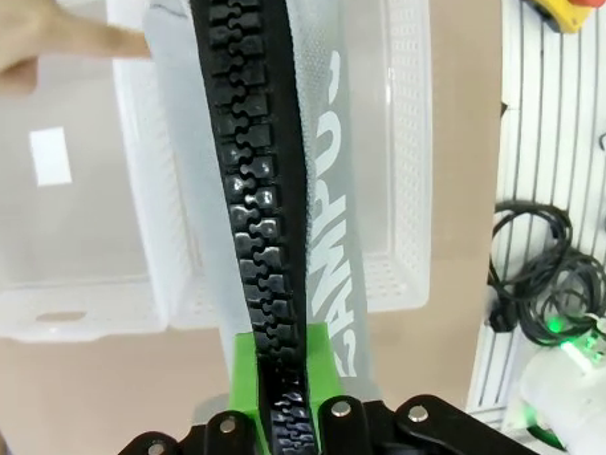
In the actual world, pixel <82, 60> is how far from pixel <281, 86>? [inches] Looks like 13 in.
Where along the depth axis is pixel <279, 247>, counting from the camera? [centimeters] It's 12 cm away.
